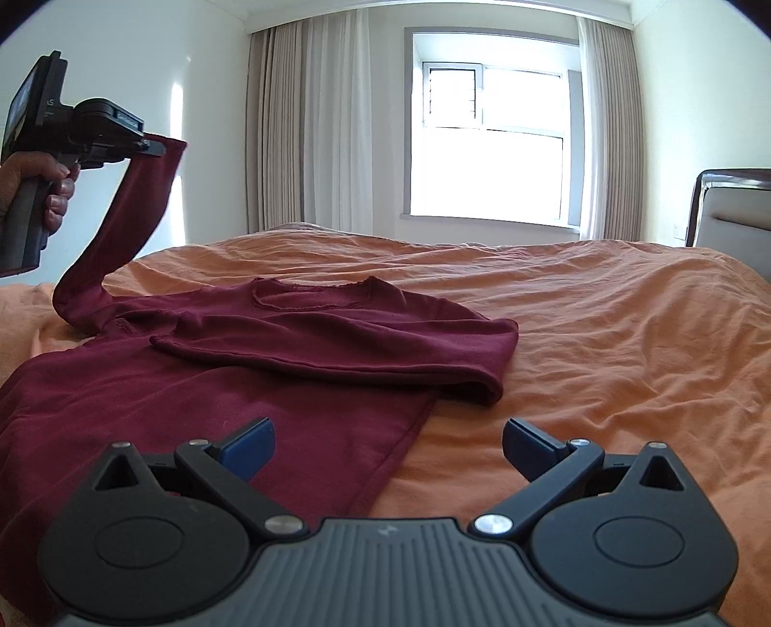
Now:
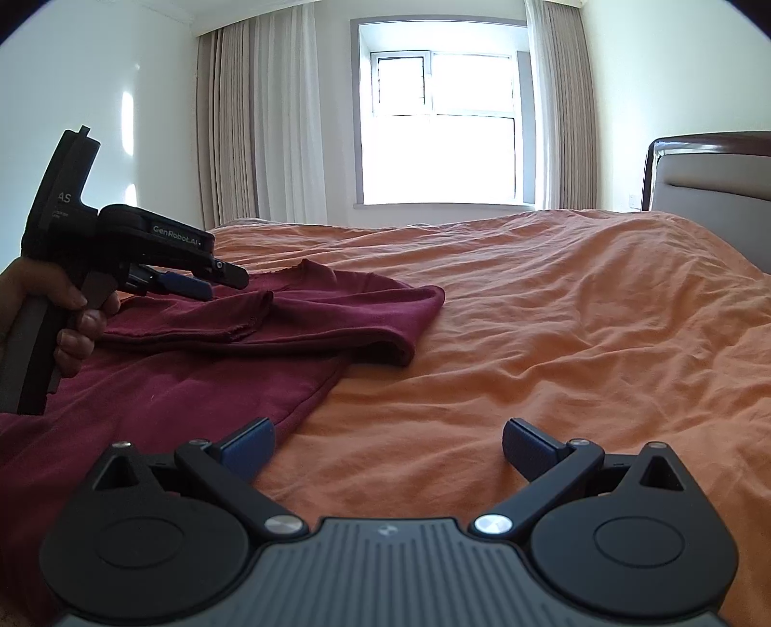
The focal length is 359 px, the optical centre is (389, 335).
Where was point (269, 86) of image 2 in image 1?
[321, 89]
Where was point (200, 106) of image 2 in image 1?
[250, 104]
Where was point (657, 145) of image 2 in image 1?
[704, 176]
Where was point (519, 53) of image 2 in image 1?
[570, 73]
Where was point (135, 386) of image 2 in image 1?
[199, 405]
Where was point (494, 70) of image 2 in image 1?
[544, 88]
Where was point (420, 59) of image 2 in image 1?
[472, 72]
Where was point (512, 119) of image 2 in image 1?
[561, 139]
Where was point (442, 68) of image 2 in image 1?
[493, 83]
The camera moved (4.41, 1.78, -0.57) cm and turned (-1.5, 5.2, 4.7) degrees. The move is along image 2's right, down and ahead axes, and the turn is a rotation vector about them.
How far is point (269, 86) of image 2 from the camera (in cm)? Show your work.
Same point in image 1: (321, 89)
Lens distortion: too large to triangulate
Depth by eye ≈ 225.2 cm
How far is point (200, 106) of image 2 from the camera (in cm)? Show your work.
Same point in image 1: (250, 104)
Lens distortion: too large to triangulate
Depth by eye ≈ 228.7 cm
